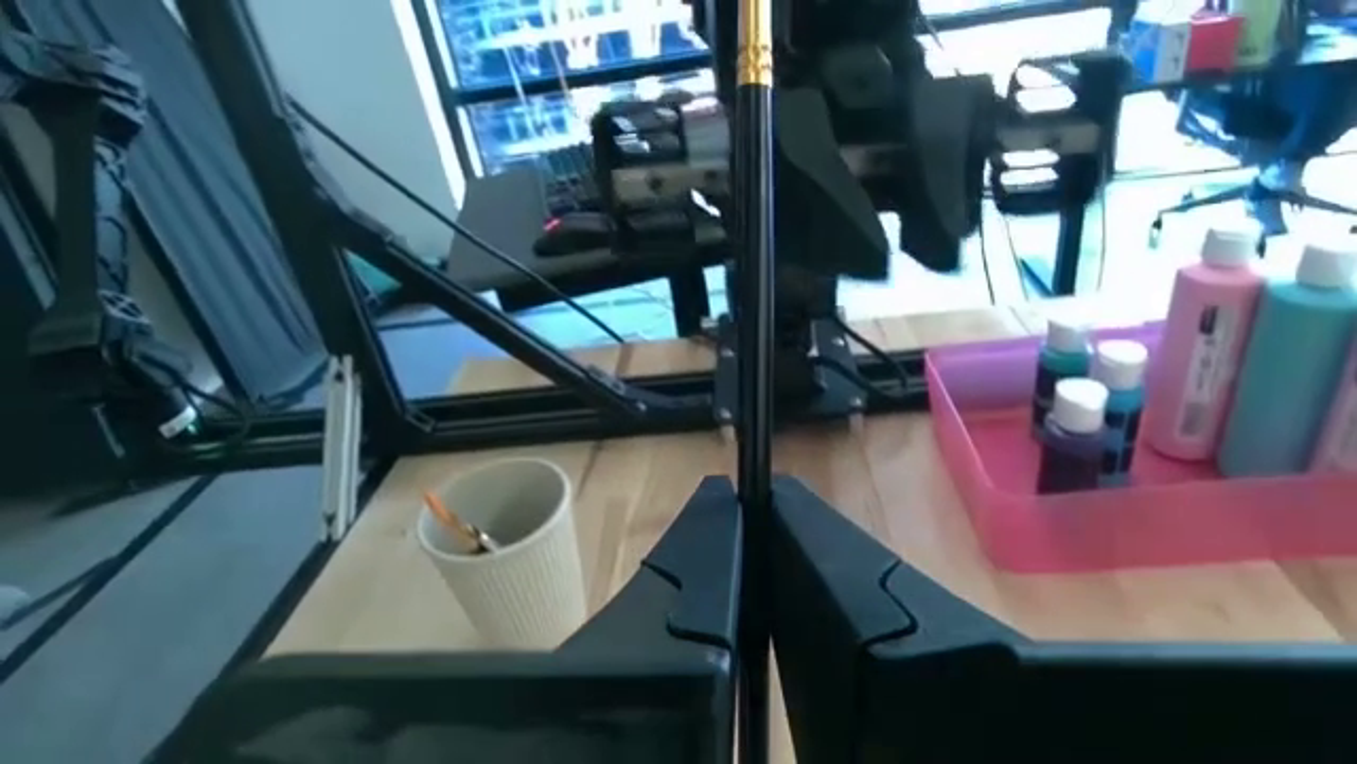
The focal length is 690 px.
Check the length of the bottle at (1218, 285). [cm] A rough figure will do. Answer in a sentence. -> It's 16 centimeters long.
What depth does the camera see the bottle at (1218, 285) at in cm? A rough figure will do. Tell me briefly. -> Roughly 41 centimeters from the viewpoint.
